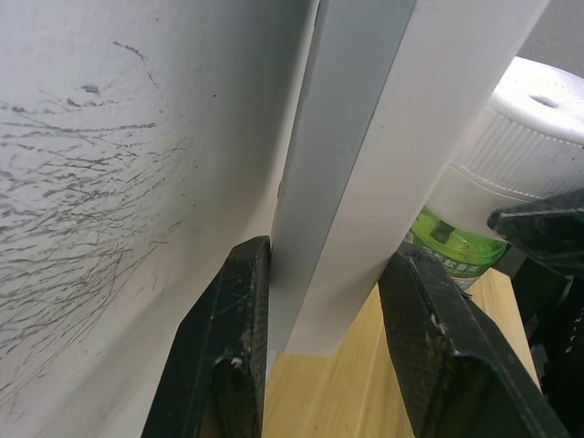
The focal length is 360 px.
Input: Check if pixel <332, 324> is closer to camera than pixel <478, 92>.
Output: Nope.
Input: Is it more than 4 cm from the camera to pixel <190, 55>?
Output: Yep.
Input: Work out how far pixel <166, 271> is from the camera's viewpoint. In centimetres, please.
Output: 11 cm.
